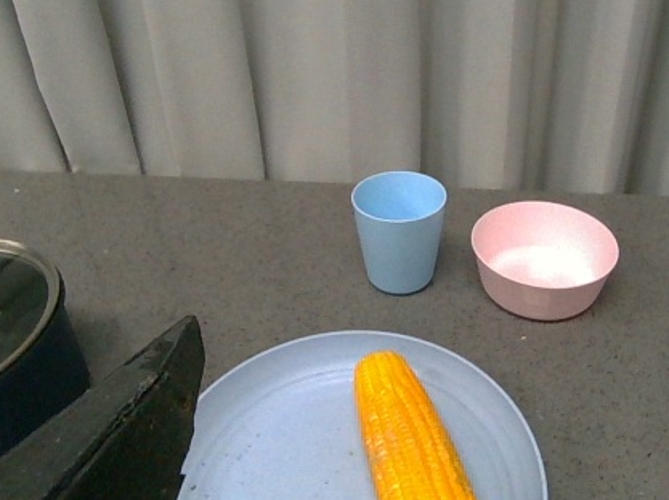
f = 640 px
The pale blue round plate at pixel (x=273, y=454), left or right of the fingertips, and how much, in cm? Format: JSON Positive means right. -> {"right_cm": -8.9}
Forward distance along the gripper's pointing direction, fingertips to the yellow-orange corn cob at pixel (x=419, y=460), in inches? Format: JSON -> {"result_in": 5.8}
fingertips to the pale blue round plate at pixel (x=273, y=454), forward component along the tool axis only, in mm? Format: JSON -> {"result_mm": 187}
